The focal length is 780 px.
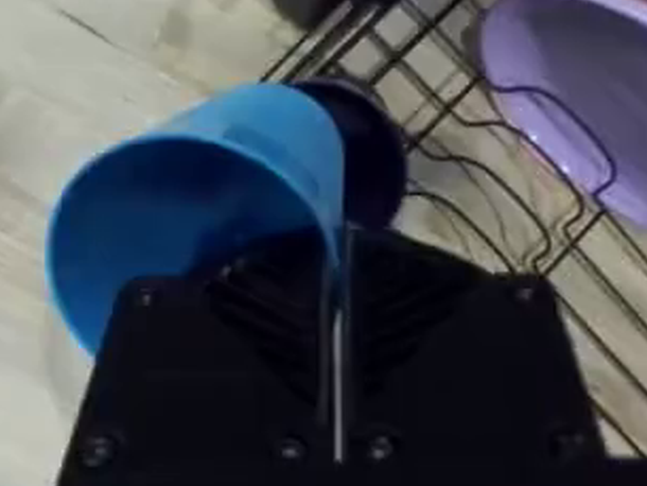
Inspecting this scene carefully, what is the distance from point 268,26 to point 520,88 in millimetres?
154

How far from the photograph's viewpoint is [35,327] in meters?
0.43

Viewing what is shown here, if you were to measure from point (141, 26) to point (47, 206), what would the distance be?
11.2 centimetres

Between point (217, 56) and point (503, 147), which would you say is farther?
point (503, 147)

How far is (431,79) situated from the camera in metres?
0.47

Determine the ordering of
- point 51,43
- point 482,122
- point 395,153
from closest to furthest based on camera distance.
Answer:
point 395,153 < point 51,43 < point 482,122

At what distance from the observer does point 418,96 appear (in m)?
0.47

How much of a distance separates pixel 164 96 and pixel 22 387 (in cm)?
17.6

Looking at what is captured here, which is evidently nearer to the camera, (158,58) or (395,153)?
(395,153)

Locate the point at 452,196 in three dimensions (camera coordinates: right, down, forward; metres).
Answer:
(0.080, -0.029, 0.477)

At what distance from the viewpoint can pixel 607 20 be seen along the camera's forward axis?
372 millimetres

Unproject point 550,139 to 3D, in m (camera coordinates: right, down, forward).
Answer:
(0.139, -0.064, 0.472)

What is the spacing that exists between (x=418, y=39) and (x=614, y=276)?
0.657 feet

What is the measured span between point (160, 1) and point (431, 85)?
0.17 metres

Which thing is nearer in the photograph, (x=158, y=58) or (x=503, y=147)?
(x=158, y=58)

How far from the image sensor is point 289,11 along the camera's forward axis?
415 millimetres

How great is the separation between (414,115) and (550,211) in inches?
4.26

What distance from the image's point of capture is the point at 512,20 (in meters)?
0.41

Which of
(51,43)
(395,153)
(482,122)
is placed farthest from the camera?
(482,122)

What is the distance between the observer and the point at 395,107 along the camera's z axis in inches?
18.32

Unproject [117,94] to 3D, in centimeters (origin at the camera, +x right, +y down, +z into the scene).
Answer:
(-11.5, -8.3, 42.7)

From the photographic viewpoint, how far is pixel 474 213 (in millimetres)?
481

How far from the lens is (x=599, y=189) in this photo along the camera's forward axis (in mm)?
476
